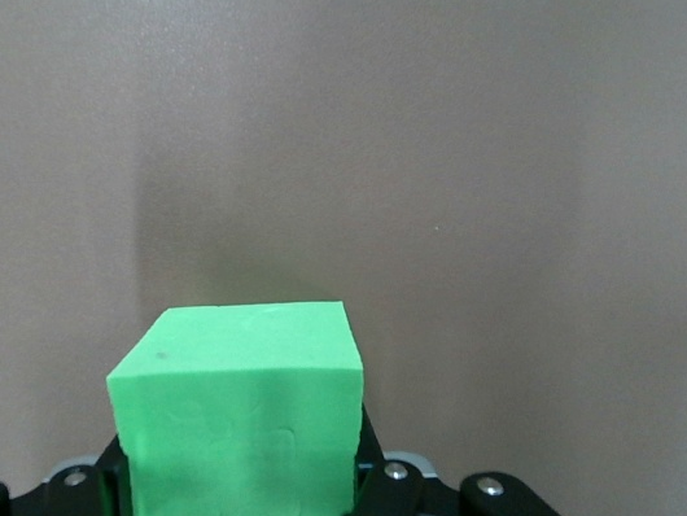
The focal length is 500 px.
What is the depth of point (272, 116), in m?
0.167
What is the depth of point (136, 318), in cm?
18.0
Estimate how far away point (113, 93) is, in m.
0.167
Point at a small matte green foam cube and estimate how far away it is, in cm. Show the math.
Pixel: (235, 399)
Endpoints: (117, 425), (359, 425)
Size in the image = 359 - 117 = 242 px
True size ~ 5.7 cm
Depth = focal length * true size / size in the image = 500 * 5.7 / 242 = 11.8 cm
